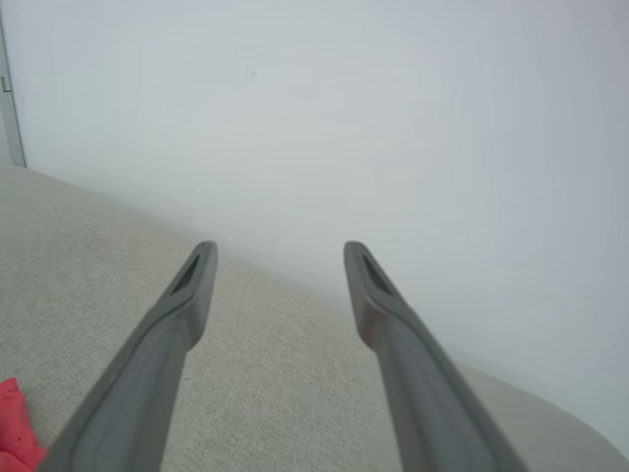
(1) how far apart the pale wall located at (382,131) and pixel (68,278)
1) 84.6 centimeters
2) 152.7 centimeters
3) 46.9 centimeters
Solution: 3
(2) Which is the more distant of pixel (114,318) and pixel (489,271)?
1) pixel (489,271)
2) pixel (114,318)
Solution: 1
(3) In this picture, how far from the camera is the pale wall located at (382,131)?
1) 50.2 centimeters
2) 76.8 centimeters
3) 117.6 centimeters
Solution: 1
